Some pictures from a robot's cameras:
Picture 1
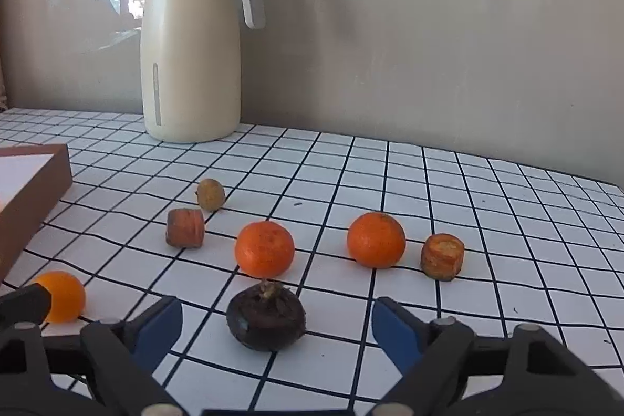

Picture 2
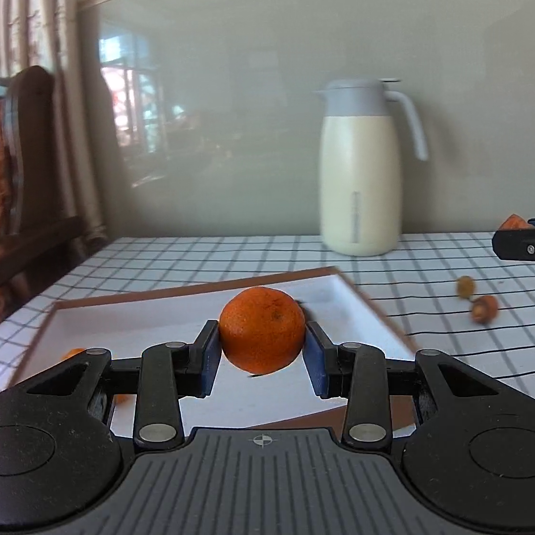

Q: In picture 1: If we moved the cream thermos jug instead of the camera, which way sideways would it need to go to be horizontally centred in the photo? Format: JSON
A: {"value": "right"}
